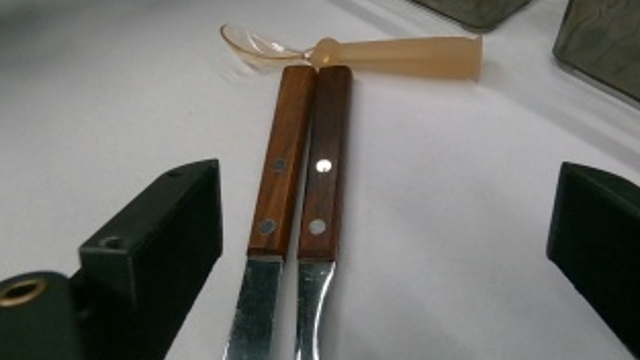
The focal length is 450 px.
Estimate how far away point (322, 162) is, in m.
0.17
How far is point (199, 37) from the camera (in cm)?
25.5
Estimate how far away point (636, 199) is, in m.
0.08
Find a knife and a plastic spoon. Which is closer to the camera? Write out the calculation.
Knife: at (246, 352), depth: about 13.2 cm
Plastic spoon: at (426, 56), depth: about 20.3 cm
Compare the depths: 13.2 < 20.3
Answer: knife
